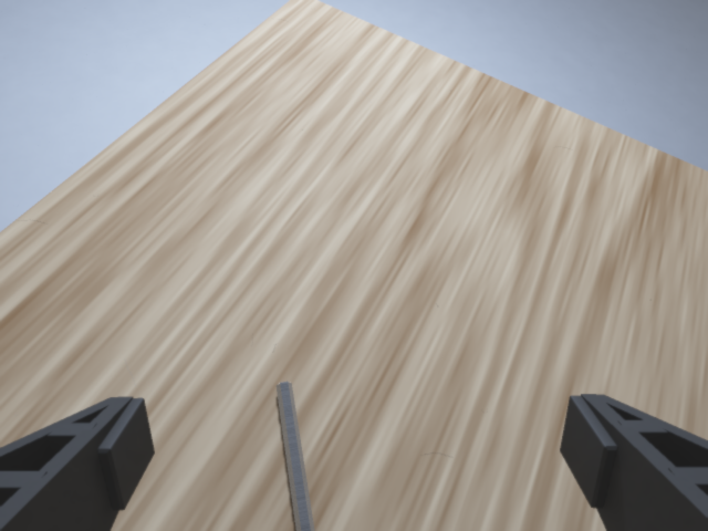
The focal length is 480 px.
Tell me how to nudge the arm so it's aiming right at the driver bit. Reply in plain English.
0.026 m left and 0.086 m down to line up with the driver bit.

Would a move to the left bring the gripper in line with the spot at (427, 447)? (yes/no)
No

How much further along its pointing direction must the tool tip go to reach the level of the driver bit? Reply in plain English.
0.082 m.

